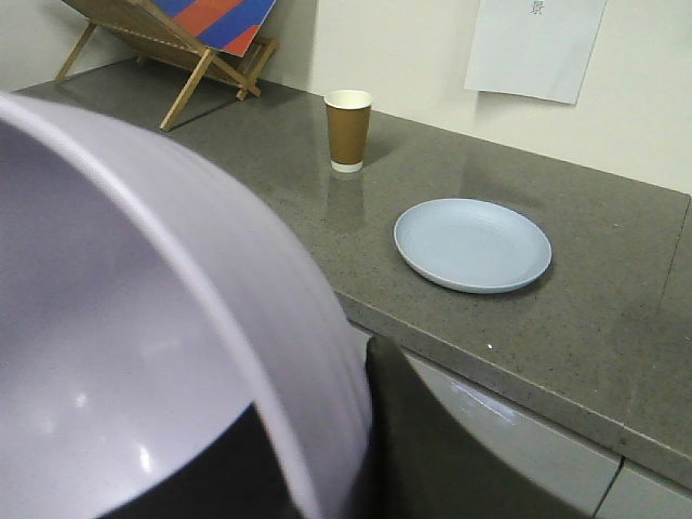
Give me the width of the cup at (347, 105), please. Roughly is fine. 66 millimetres
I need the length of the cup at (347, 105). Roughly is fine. 148 millimetres
